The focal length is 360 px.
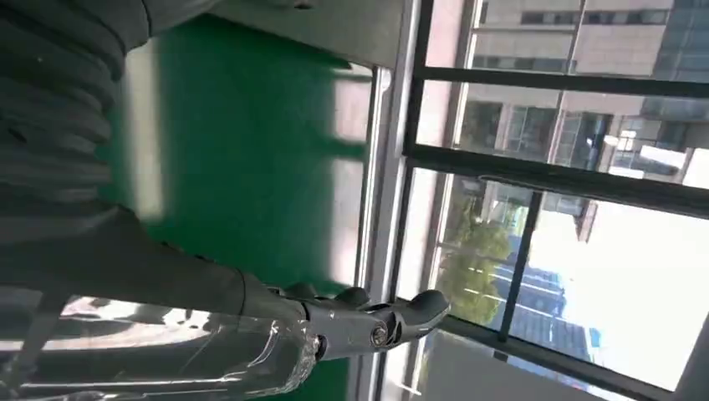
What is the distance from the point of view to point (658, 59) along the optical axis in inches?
83.38

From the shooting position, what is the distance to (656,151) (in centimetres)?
218.2

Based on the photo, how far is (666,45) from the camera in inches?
82.41

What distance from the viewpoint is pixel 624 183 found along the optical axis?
2.24 m

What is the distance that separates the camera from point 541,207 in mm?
2444
